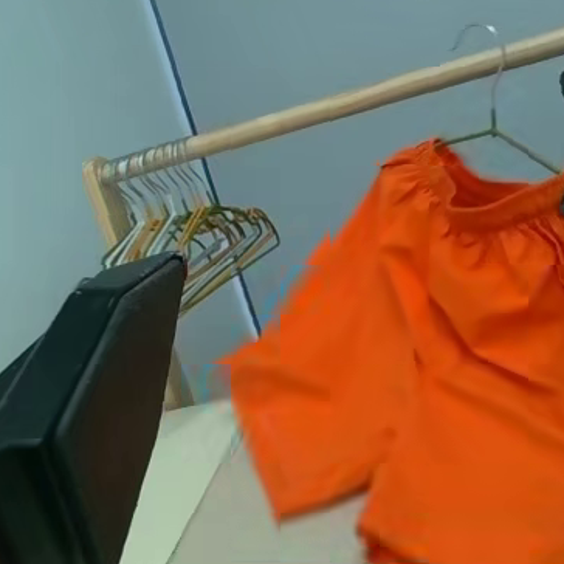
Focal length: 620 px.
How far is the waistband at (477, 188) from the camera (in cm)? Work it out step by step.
Real span ≈ 11.8 cm
Opposite edges: (426, 179), (559, 203)
Span in the image = √((559 − 426)² + (203 − 179)²) = 135 px
Depth = focal length × real span / span in the image = 620 × 11.8 / 135 = 54.2 cm
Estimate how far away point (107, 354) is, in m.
0.07
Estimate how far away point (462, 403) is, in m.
0.47
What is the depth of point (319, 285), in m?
0.61
